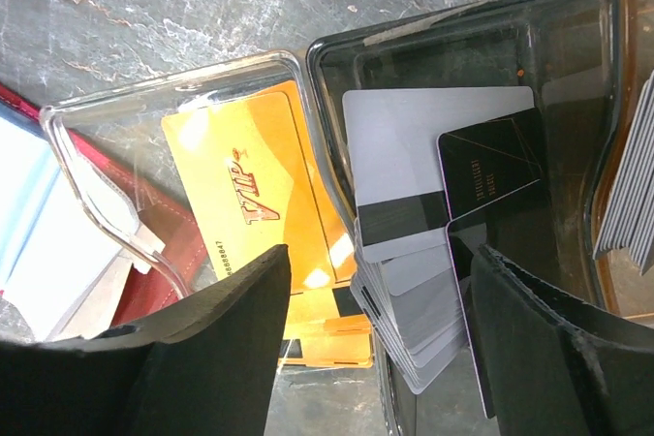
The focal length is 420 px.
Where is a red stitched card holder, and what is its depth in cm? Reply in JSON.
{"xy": [148, 295], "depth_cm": 20.8}
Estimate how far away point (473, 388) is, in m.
0.225
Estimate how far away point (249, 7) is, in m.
0.166
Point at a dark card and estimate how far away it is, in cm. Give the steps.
Position in the image: (493, 150)
Edges: (483, 123), (503, 194)
Size in the image = sqrt((503 - 483)^2 + (194 - 123)^2) = 74 px
Physical size: about 2.7 cm
Distance = focal length * physical size / size in the image = 420 * 2.7 / 74 = 15.3 cm
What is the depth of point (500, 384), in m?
0.110
